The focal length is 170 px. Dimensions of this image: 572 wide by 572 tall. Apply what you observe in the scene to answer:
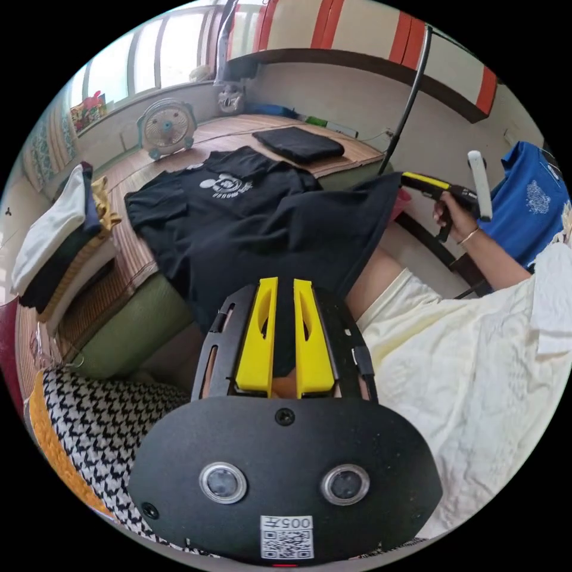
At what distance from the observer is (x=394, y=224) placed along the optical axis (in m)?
1.398

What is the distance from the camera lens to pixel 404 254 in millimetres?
1251

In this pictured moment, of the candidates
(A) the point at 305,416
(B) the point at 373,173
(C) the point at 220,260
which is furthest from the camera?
(B) the point at 373,173

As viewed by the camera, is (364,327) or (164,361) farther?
(164,361)

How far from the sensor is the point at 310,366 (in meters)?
0.070

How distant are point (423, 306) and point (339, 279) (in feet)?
0.596

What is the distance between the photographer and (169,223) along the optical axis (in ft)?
1.195

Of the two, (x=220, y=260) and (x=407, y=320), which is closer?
(x=407, y=320)

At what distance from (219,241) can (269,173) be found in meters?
0.405

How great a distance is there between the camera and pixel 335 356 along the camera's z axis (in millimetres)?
72

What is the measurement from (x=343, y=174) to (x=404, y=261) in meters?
0.980

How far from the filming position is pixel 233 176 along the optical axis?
49.2 cm

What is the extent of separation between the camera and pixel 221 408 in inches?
1.84

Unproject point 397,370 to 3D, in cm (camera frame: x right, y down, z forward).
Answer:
(13.9, 10.3, 17.3)

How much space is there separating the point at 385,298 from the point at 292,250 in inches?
7.97

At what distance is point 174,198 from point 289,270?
0.457 meters

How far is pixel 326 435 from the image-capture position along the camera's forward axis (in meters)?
0.041

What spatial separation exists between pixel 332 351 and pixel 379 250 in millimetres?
333

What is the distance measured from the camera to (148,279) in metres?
0.302

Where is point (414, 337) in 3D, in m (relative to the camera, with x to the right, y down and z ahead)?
(0.177, 0.067, 0.192)

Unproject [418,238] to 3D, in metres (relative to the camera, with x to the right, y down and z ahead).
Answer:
(1.347, -0.536, 1.389)

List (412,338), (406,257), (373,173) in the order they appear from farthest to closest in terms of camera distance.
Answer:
(406,257), (373,173), (412,338)

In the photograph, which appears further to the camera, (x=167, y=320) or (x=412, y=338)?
(x=167, y=320)
